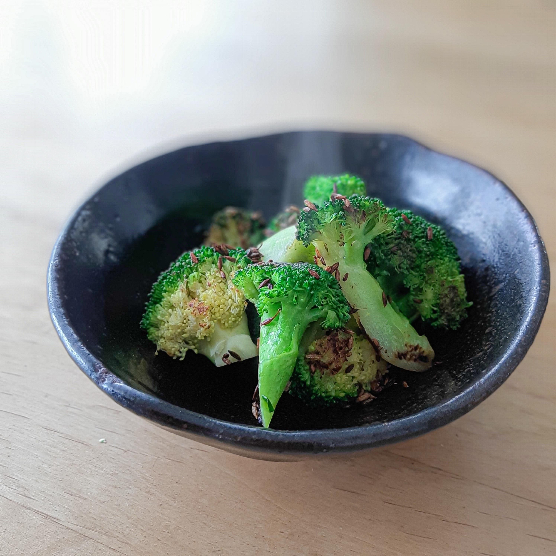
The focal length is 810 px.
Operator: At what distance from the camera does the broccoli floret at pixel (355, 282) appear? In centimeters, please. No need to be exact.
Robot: Roughly 24 cm from the viewpoint.
